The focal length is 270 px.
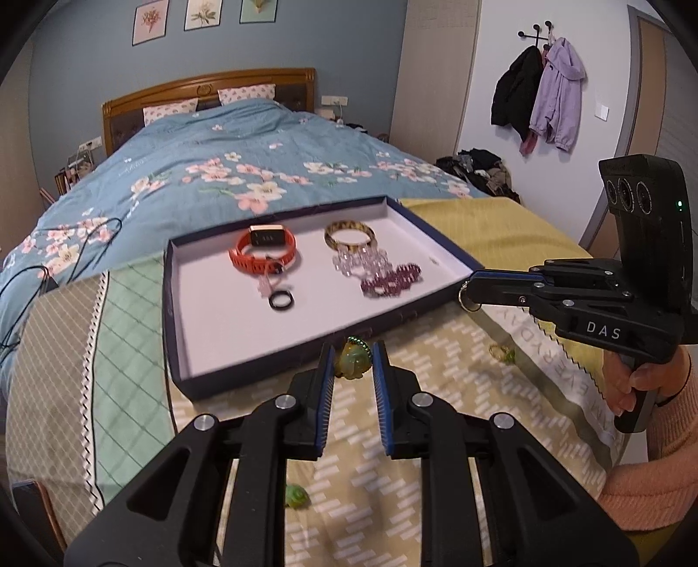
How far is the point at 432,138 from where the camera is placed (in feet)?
6.58

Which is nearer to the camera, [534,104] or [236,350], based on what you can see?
[236,350]

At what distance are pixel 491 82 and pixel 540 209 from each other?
96.2 centimetres

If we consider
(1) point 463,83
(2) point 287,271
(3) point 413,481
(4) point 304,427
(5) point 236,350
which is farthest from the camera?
(1) point 463,83

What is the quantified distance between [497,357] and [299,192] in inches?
20.87

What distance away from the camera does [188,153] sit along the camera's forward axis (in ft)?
2.40

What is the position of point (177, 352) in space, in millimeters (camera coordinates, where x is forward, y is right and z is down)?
(162, -128, 52)

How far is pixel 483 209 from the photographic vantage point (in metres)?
0.47

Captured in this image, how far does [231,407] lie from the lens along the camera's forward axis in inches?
6.22

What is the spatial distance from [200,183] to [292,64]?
192.9 cm

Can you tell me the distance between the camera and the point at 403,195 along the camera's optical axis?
26.24 inches

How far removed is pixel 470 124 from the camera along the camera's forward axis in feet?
5.33

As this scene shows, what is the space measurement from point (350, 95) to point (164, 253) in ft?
8.08

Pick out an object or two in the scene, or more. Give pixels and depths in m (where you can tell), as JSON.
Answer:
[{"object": "orange watch", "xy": [264, 253]}, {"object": "dark blue tray", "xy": [175, 314], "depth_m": 0.196}, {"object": "black ring", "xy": [280, 301]}, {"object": "green stone", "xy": [297, 497], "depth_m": 0.112}, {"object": "clear bead bracelet", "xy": [360, 262]}, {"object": "patterned cloth", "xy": [356, 451], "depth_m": 0.147}]

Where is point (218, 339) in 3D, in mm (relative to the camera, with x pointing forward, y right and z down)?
(198, -110, 48)

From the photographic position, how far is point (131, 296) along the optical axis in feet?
0.70

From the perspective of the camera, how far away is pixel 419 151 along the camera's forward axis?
2196 mm

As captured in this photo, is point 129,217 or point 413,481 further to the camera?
point 129,217
